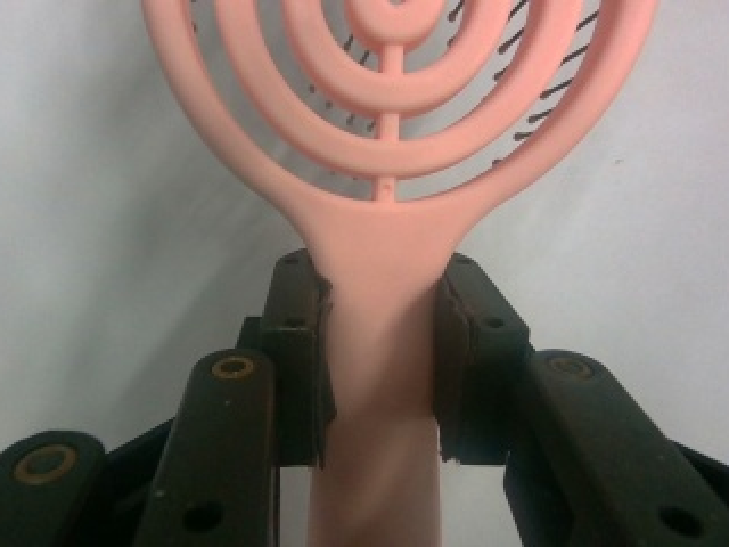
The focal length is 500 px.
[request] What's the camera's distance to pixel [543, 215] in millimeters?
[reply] 141 millimeters
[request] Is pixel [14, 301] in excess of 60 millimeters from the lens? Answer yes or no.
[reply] yes
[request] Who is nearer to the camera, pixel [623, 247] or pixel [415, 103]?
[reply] pixel [415, 103]
